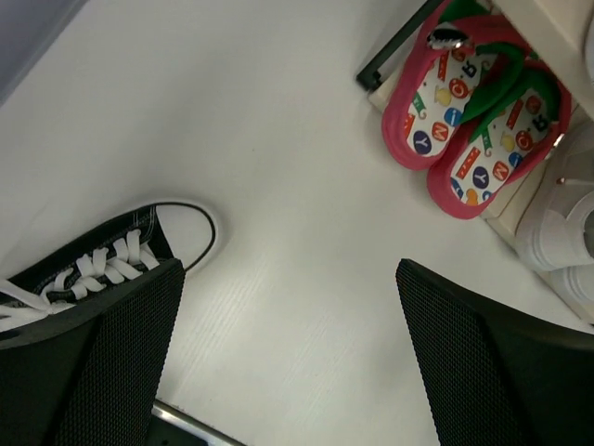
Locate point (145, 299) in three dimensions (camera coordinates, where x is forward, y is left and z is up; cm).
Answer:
(11.3, 4.8, -2.3)

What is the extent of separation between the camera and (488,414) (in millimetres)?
84

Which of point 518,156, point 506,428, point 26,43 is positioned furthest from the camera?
point 518,156

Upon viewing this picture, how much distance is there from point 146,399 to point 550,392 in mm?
108

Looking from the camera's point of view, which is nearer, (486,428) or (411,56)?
(486,428)

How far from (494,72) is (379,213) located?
0.211m

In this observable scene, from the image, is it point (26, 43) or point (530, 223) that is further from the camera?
point (530, 223)

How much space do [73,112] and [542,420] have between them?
1.479 feet

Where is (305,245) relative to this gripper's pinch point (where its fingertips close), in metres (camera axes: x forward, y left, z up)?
(0.288, -0.013, -0.007)

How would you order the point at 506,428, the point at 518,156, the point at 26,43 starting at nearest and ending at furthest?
the point at 506,428, the point at 26,43, the point at 518,156

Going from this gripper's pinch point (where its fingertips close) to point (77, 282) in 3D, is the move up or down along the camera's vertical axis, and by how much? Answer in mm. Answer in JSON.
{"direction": "down", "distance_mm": 30}

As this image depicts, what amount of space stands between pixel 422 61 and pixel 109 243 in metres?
0.377

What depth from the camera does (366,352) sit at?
453 mm

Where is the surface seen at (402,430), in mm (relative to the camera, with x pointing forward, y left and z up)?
(463, -134, -263)

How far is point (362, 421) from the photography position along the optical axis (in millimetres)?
451

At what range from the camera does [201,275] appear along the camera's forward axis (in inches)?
16.13

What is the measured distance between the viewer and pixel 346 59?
451 millimetres

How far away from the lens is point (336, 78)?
44.8cm

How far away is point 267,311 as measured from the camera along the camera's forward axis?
42.6cm

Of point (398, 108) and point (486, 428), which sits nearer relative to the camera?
point (486, 428)

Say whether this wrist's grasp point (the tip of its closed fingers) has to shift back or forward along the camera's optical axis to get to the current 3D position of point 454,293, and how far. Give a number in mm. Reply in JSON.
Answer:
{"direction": "back", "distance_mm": 43}

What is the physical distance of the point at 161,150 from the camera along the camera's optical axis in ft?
1.317

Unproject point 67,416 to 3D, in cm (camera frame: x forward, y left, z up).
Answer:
(7.5, 4.8, -4.0)

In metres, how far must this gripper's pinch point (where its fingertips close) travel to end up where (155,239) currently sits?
0.247

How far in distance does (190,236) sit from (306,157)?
0.166m

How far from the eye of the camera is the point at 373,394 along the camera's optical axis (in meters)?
0.454
